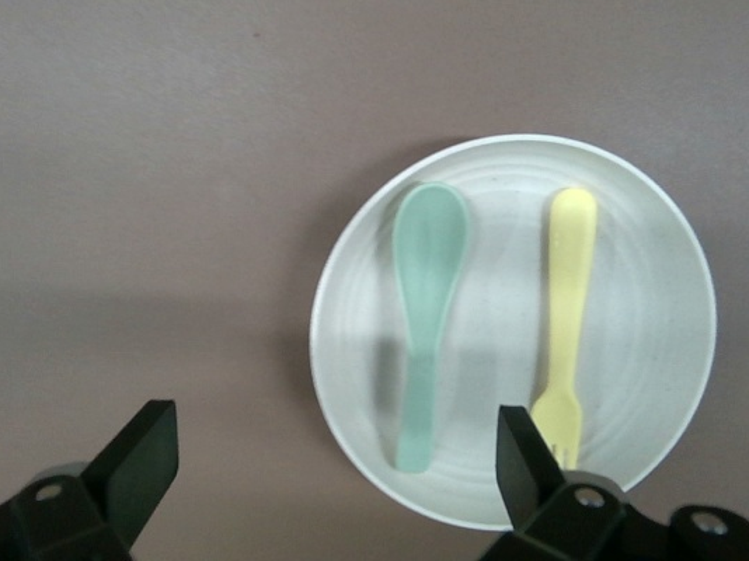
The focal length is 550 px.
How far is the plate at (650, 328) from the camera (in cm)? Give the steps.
Physical size: about 20.0 cm
Edge pixels: (315, 390), (706, 263)
Size in the image = sqrt((706 - 315)^2 + (390 - 263)^2) = 411 px
Depth = focal length * physical size / size in the image = 550 * 20.0 / 411 = 26.8 cm
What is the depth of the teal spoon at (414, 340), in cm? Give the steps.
Physical size: about 15.0 cm
Edge pixels: (397, 467), (437, 184)
Size in the image = sqrt((437 - 397)^2 + (467 - 184)^2) = 286 px
Depth = focal length * physical size / size in the image = 550 * 15.0 / 286 = 28.8 cm
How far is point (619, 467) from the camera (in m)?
0.284
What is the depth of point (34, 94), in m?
0.263
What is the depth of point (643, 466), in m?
0.278
